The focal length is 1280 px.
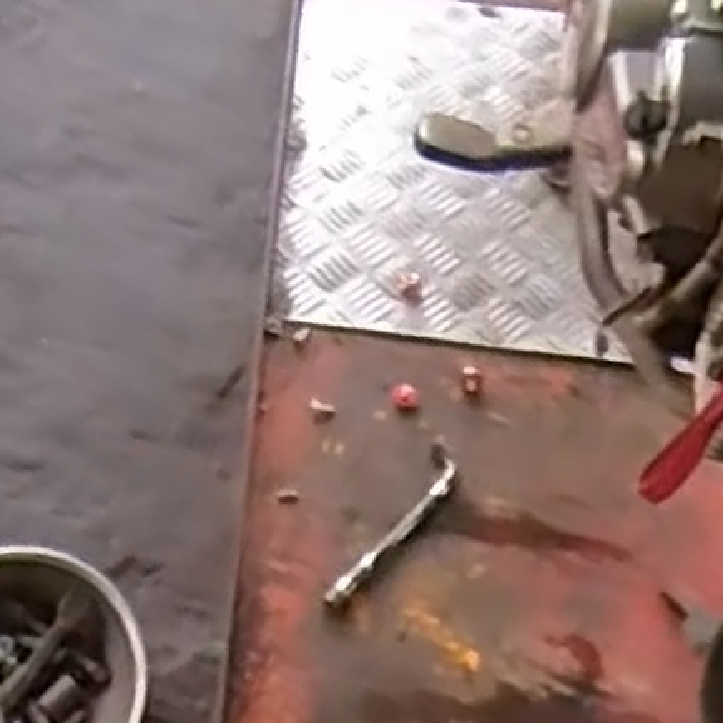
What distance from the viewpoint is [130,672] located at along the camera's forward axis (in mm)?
1312

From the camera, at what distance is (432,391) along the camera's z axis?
110.1cm

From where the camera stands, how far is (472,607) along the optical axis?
101.3cm

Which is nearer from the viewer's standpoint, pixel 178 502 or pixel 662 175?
pixel 662 175

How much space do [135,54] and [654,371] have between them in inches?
43.79

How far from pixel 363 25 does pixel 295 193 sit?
21.7cm

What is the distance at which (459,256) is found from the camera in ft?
3.83

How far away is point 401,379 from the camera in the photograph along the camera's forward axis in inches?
43.33

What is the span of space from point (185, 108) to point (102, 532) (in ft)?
1.98

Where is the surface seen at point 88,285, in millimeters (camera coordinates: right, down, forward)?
(-342, -96, 1583)

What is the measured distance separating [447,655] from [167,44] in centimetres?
108.9

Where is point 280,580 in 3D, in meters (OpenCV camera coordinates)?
(-0.064, 0.168, 0.999)

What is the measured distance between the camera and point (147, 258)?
63.04 inches

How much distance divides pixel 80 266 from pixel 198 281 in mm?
150

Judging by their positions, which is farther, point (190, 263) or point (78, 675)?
point (190, 263)

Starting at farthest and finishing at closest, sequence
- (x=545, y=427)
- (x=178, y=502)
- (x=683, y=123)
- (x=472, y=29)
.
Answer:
1. (x=178, y=502)
2. (x=472, y=29)
3. (x=545, y=427)
4. (x=683, y=123)

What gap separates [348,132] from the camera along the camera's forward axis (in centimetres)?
121.2

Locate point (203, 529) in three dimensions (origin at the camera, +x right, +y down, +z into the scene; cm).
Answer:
(-18.3, 19.3, 148.3)

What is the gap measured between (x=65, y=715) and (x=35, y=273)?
0.55 metres

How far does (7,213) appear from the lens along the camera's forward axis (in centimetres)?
159.6

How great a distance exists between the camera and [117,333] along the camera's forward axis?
157.1 centimetres

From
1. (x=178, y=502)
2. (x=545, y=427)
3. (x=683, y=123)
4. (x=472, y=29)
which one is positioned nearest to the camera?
(x=683, y=123)

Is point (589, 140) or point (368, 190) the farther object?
point (368, 190)
